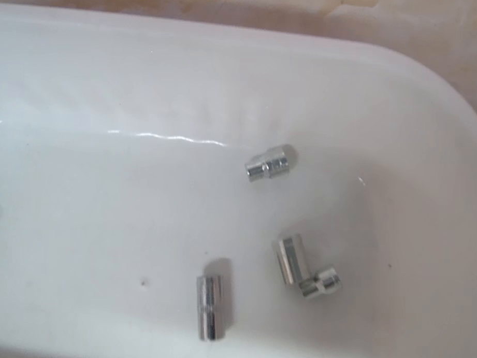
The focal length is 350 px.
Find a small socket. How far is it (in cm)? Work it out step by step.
Location: (269, 165)
Edge pixels: (247, 172), (290, 155)
Size in the image = sqrt((290 - 247)**2 + (172 - 155)**2) = 46 px
Physical size ~ 2.2 cm
Distance = focal length * physical size / size in the image = 350 * 2.2 / 46 = 16.7 cm
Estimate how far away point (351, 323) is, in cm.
15.6
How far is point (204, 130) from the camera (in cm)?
16.8
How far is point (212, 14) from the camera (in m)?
0.183
